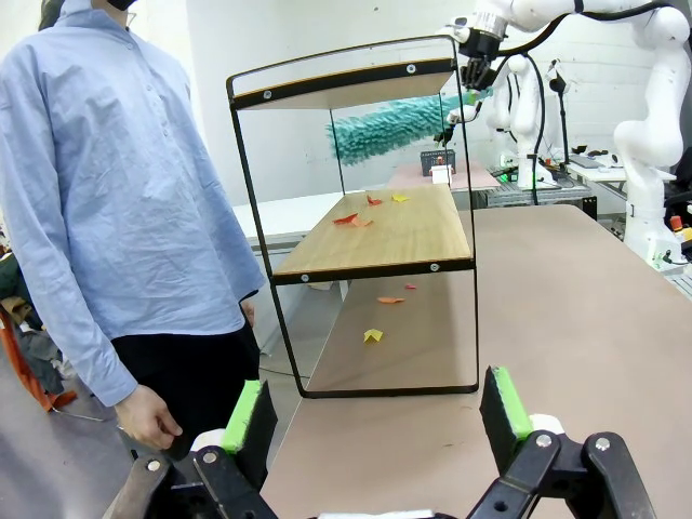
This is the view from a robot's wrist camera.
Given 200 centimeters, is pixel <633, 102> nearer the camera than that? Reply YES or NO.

NO.

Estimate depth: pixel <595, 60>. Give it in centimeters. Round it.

277 centimeters.

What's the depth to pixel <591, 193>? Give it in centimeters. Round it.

178 centimeters.

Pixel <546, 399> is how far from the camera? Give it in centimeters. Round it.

37 centimeters.

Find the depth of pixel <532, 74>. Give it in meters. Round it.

1.61 meters.

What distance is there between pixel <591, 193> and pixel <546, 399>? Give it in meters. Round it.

1.86 meters.

